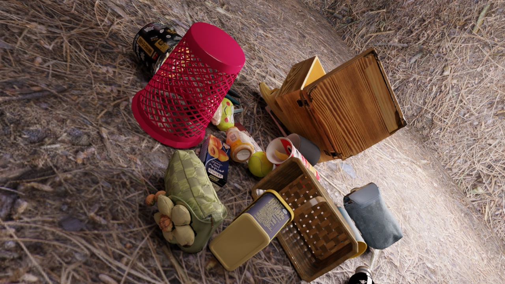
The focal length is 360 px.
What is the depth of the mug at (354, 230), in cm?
96.6
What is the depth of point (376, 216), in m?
1.033
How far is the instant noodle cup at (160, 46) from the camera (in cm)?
91.3
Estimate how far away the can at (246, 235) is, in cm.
68.0
